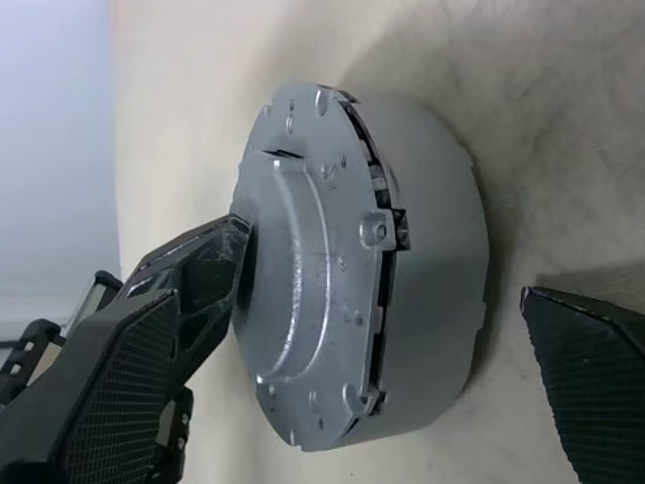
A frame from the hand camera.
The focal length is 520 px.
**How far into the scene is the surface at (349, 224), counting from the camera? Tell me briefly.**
It's roughly 3.6 inches from the lens.

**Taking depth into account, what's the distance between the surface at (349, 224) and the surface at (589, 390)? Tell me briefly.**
Around 1.8 inches, point to point.

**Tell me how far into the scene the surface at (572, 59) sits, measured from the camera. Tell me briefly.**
Estimated at 3.7 inches.

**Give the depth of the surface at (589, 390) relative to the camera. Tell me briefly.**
The camera is 3.1 inches from the surface at (589, 390).

